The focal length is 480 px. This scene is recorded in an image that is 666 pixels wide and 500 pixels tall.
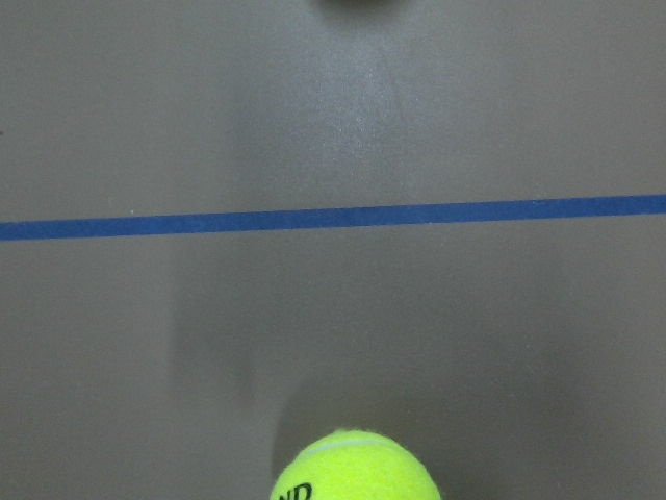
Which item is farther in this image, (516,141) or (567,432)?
(516,141)

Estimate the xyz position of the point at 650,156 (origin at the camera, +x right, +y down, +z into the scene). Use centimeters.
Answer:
(16.6, -4.8, 25.0)

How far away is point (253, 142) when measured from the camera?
0.852 feet

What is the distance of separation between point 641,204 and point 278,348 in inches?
7.82

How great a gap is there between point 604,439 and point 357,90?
0.699ft

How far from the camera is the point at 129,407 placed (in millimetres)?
234

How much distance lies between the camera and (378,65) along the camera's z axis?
26.7cm

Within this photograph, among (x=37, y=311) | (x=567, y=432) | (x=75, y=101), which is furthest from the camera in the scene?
(x=75, y=101)

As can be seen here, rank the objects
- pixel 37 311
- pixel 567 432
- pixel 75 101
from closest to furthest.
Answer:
1. pixel 567 432
2. pixel 37 311
3. pixel 75 101

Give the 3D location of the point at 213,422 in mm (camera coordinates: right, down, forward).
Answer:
(-57, 84, 231)

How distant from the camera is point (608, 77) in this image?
10.23 inches

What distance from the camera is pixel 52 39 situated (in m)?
0.278

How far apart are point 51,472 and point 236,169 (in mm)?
173

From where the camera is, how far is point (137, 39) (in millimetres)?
276

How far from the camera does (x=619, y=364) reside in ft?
0.755

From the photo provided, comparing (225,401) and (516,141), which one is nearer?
(225,401)

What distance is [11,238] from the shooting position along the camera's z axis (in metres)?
0.253

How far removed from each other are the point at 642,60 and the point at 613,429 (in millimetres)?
195

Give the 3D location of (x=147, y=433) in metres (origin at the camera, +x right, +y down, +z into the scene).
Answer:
(-0.089, 0.089, 0.231)

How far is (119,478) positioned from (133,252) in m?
0.109

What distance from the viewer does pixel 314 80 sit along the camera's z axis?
0.873 ft

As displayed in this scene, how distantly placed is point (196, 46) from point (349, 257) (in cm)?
15.0
